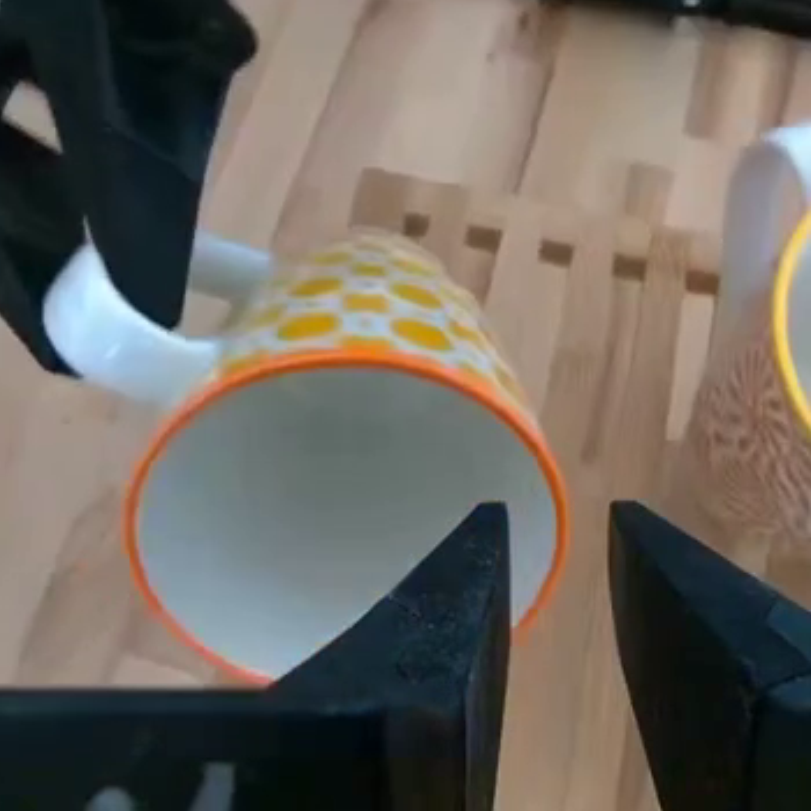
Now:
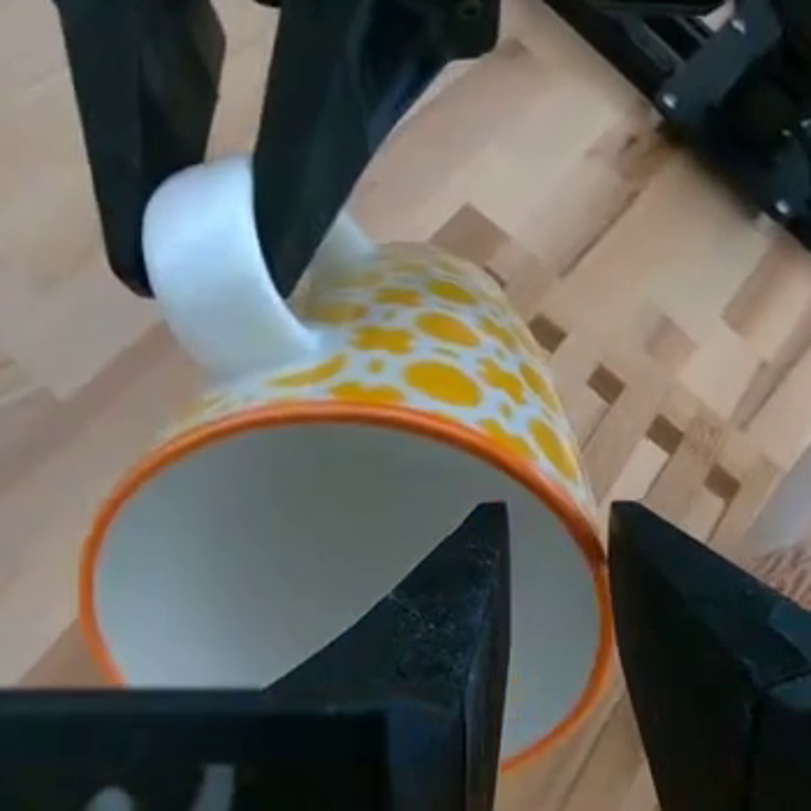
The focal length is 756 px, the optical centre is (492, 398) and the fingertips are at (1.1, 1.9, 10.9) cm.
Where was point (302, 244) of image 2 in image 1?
[166, 286]
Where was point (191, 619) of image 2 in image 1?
[236, 574]
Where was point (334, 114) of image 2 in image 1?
[130, 179]
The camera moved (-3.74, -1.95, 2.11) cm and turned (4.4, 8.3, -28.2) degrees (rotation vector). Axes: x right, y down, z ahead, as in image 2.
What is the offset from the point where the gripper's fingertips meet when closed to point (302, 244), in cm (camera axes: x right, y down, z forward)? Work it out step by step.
Match in image 1: (166, 286)
Lens distortion: small
With the camera's turn undone = (166, 286) rotated by (-4.4, -8.3, 28.2) degrees = (123, 162)
Shift in x = 123 - 302 = -179 px
Pixels from centre = 123 - 492 = -369 px
Depth = (focal length * move right - pixels from centre * move ahead) / shift = (756 * (-3.74) - (-369) * 2.11) / (-179) = (-2827.44 - (-778.59)) / (-179) = -2048.85 / (-179) = 11.4 cm
Right of the camera = (x - centre x) * depth / focal length = (302 - 492) * 11.4 / 756 = -2.9 cm
Down from the camera = (y - centre y) * depth / focal length = (244 - 398) * 11.4 / 756 = -2.3 cm
From the fingertips = (right, down, depth) - fingertips = (-2.9, -2.3, 11.4) - (1.1, 1.9, 10.9) = (-4.0, -4.2, 0.5) cm
Would closing now pinch that exact spot? no
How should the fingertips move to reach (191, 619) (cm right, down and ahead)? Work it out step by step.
Match in image 1: (236, 574)
Lens distortion: small
With the camera's turn undone = (236, 574) rotated by (-4.4, -8.3, 28.2) degrees = (32, 465)
Shift in x = 32 - 191 = -159 px
Pixels from centre = 32 - 492 = -460 px
Depth = (focal length * move right - pixels from centre * move ahead) / shift = (756 * (-3.74) - (-460) * 2.11) / (-159) = (-2827.44 - (-970.6)) / (-159) = -1856.84 / (-159) = 11.7 cm
Right of the camera = (x - centre x) * depth / focal length = (191 - 492) * 11.7 / 756 = -4.7 cm
Down from the camera = (y - centre y) * depth / focal length = (619 - 398) * 11.7 / 756 = 3.4 cm
From the fingertips = (right, down, depth) - fingertips = (-4.7, 3.4, 11.7) - (1.1, 1.9, 10.9) = (-5.8, 1.5, 0.8) cm
Would closing now pinch that exact spot? no
